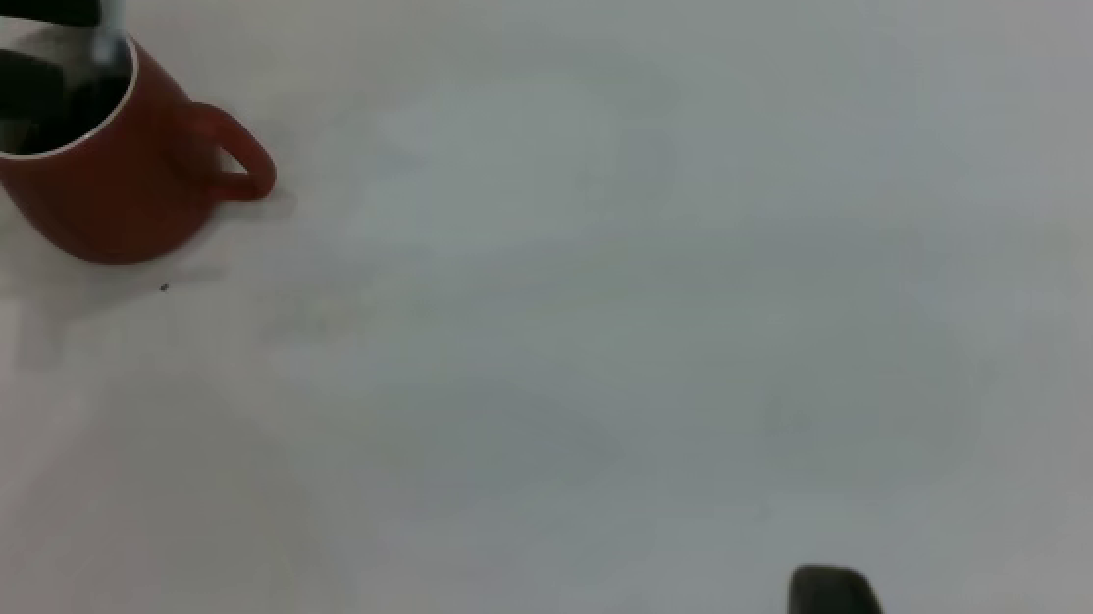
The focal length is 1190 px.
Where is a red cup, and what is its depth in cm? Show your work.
Position in the image: (120, 195)
Endpoints: (54, 243), (210, 105)
Apparent size = √((210 - 54)² + (243 - 105)²) = 208 px
Actual size ≈ 10.3 cm
Distance = focal length · actual size / apparent size = 1190 · 10.3 / 208 = 58.9 cm
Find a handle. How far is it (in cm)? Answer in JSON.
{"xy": [210, 124], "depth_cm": 56.5}
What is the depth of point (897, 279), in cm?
55.0
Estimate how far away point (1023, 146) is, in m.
0.579
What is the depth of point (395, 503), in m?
0.521
